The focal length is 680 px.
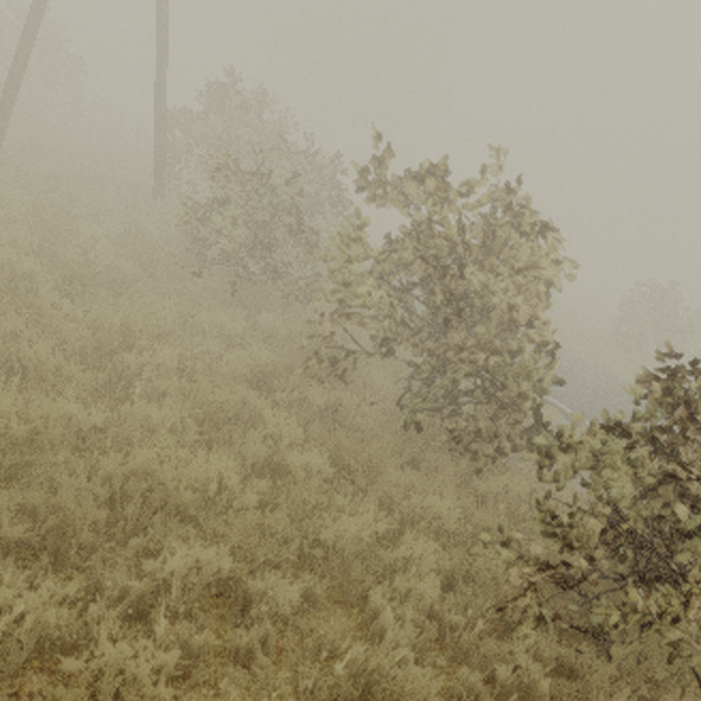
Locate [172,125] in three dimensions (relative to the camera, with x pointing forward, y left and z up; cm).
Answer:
(1899, 429, 549)

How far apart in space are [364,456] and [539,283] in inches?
114

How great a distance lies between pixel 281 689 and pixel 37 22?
16018mm

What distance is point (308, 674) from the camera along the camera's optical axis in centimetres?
410

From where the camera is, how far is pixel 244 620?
172 inches

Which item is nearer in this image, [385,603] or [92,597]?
[92,597]

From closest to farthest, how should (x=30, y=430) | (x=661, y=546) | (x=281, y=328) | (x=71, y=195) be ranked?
(x=661, y=546) → (x=30, y=430) → (x=281, y=328) → (x=71, y=195)

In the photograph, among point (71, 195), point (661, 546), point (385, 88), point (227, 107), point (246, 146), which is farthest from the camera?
point (385, 88)

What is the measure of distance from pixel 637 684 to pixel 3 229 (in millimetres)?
9433

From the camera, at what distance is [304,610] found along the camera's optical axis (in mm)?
4901

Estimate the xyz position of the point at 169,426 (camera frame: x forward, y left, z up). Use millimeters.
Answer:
(6594, 1624, -743)

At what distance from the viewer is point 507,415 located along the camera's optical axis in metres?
7.80

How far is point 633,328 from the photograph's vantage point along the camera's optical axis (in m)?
26.9

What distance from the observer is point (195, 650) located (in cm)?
404

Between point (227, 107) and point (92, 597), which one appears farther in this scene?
point (227, 107)

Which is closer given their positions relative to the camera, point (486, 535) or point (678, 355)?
point (678, 355)

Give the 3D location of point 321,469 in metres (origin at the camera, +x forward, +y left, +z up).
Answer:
(6.61, 0.25, -1.17)

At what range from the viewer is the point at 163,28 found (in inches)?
678

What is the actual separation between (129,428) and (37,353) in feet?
3.93

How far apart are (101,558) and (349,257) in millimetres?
4573

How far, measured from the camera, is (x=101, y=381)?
7232 mm

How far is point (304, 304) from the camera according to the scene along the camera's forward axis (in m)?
13.2

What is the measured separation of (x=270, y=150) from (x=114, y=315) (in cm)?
871
